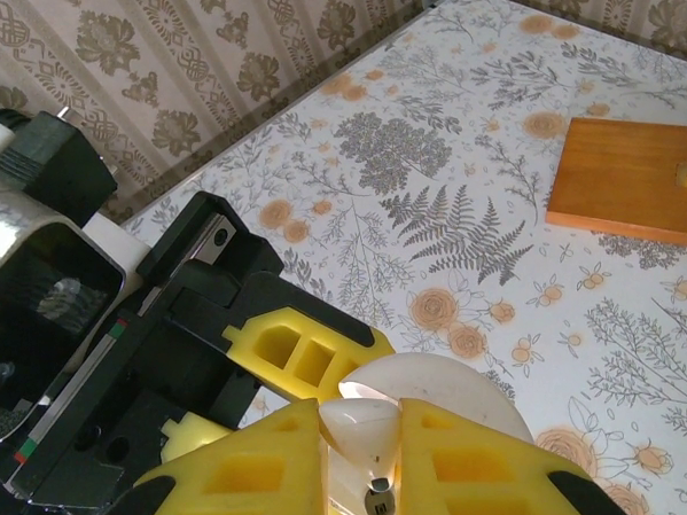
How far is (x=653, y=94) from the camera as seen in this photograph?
1.462 ft

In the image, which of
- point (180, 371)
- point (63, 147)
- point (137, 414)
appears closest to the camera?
point (63, 147)

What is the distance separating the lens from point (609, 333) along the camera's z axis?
0.338 meters

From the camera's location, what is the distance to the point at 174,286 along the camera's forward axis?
12.7cm

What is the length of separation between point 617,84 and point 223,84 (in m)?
0.489

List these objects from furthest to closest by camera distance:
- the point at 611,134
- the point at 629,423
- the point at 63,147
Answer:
the point at 611,134
the point at 629,423
the point at 63,147

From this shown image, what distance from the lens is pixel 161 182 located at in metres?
0.657

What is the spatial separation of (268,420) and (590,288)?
353 mm

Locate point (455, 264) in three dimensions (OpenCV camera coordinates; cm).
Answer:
(10.3, 0.6, 41.0)

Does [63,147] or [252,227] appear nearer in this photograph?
[63,147]

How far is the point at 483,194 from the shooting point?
0.441m

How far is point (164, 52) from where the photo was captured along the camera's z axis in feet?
1.821

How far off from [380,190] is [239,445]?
42.6cm

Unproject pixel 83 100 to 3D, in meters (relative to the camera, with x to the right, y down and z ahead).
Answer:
(-0.312, -0.188, 0.538)

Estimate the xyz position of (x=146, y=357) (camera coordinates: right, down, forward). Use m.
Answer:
(-0.054, 0.027, 0.123)

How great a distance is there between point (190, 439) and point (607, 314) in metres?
0.341

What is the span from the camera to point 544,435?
315mm

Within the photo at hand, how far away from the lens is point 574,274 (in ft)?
1.217

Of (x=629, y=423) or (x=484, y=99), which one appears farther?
(x=484, y=99)

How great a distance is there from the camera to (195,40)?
0.568 m

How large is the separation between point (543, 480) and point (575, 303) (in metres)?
0.339

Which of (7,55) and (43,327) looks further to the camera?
(7,55)

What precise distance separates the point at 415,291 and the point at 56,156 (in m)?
0.348
